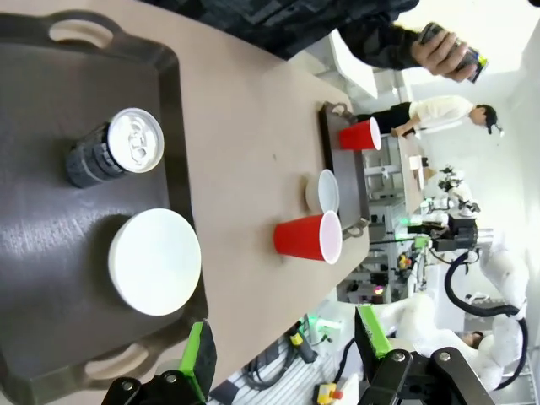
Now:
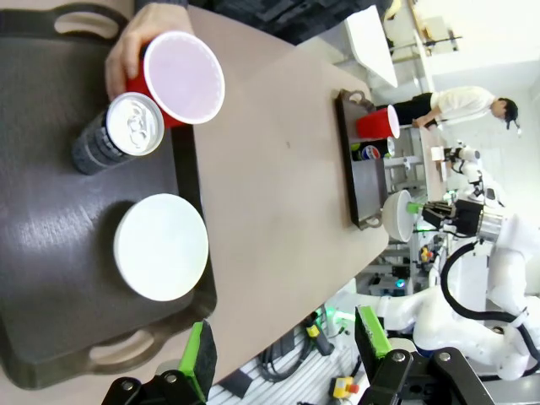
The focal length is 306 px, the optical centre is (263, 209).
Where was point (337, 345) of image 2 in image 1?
[320, 352]
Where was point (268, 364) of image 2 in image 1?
[254, 372]
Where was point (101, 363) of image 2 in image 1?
[97, 378]
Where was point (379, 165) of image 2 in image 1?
[360, 176]
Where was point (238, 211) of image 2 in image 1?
[226, 223]
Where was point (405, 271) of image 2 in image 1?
[383, 278]
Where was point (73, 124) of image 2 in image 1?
[67, 136]
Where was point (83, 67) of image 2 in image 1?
[77, 77]
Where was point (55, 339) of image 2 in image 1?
[50, 355]
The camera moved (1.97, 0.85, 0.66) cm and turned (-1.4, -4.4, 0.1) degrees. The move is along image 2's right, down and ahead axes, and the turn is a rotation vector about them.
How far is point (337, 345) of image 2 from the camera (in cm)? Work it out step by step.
In image 1: (320, 352)
Lens distortion: too large to triangulate
Depth by eye ≈ 106.1 cm
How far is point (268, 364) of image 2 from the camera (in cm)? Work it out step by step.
In image 1: (254, 372)
Lens distortion: too large to triangulate
Depth by eye ≈ 74.5 cm
